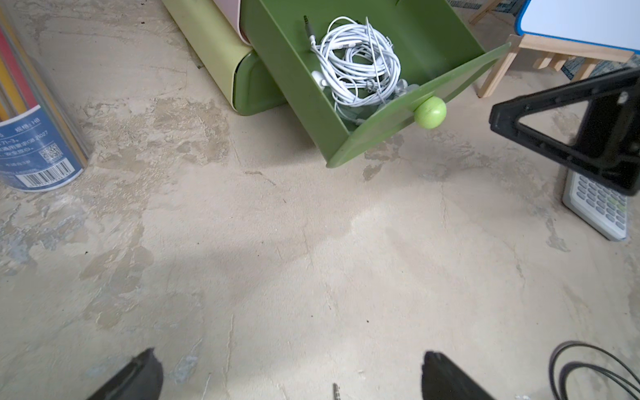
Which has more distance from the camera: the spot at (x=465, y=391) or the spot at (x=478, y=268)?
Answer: the spot at (x=478, y=268)
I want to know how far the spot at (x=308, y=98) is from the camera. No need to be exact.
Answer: 0.19 metres
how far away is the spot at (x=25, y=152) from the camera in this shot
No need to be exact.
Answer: 0.17 metres
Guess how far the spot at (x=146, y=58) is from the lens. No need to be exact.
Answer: 0.29 metres
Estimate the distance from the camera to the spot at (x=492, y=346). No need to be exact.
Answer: 0.26 metres
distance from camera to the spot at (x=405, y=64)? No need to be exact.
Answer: 0.30 metres
